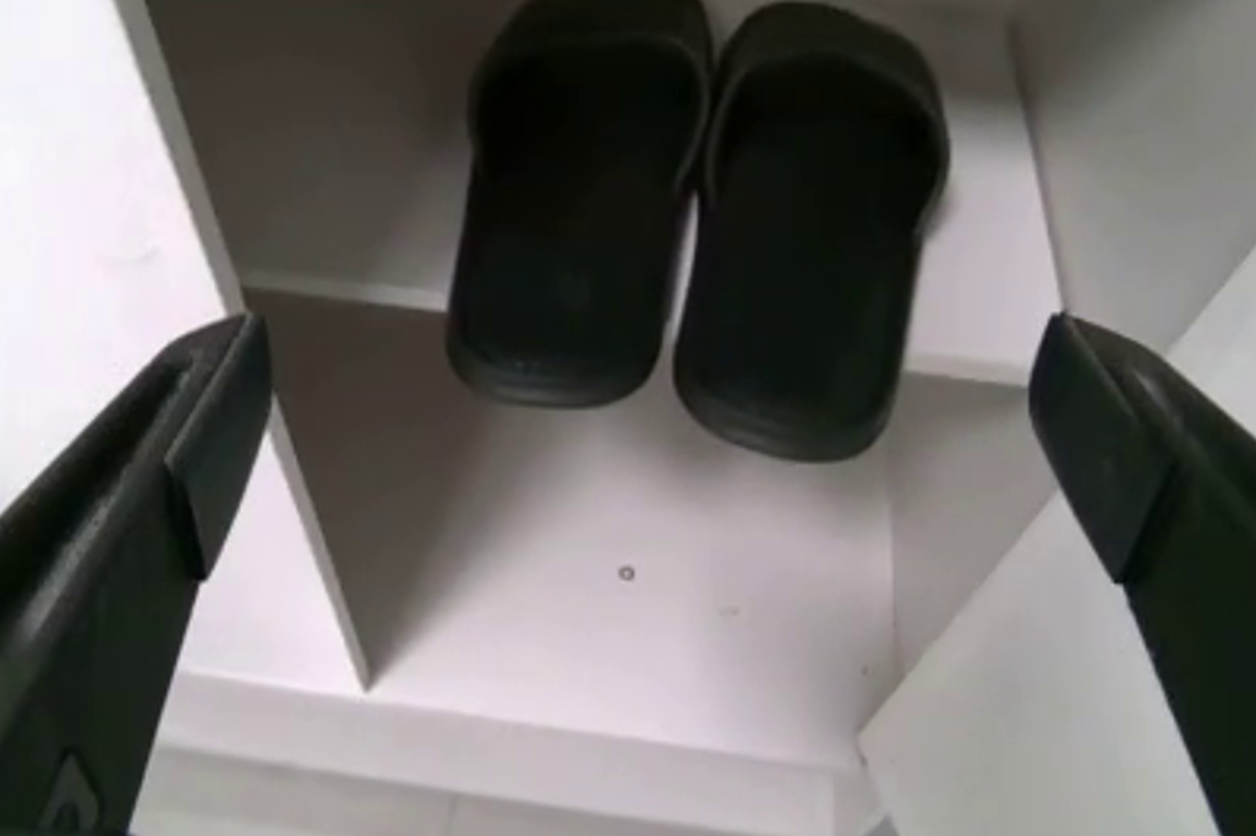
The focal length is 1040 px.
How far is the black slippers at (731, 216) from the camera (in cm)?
34.2
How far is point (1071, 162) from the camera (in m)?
0.360
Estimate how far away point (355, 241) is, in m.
0.360
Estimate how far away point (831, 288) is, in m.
0.330
